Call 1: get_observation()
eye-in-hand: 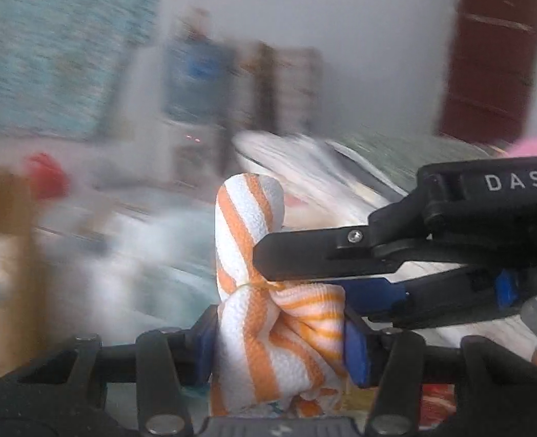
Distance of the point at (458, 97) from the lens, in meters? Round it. Approximately 2.7m
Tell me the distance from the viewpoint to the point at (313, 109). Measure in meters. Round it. Approximately 2.1m
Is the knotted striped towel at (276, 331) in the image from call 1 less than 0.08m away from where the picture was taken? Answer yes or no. No
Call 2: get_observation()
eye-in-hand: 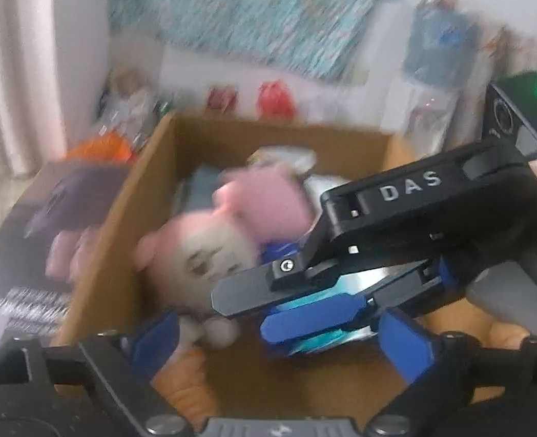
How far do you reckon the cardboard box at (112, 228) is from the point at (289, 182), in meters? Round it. Approximately 0.2m
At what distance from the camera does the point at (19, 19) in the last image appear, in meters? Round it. Approximately 1.1m
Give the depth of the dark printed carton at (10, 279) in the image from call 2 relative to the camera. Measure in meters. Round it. Approximately 0.4m
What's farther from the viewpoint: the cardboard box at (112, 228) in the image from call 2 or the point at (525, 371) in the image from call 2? The cardboard box at (112, 228) in the image from call 2
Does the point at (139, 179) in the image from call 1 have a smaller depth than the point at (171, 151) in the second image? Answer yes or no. No
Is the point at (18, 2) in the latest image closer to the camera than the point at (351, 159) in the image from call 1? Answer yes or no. No
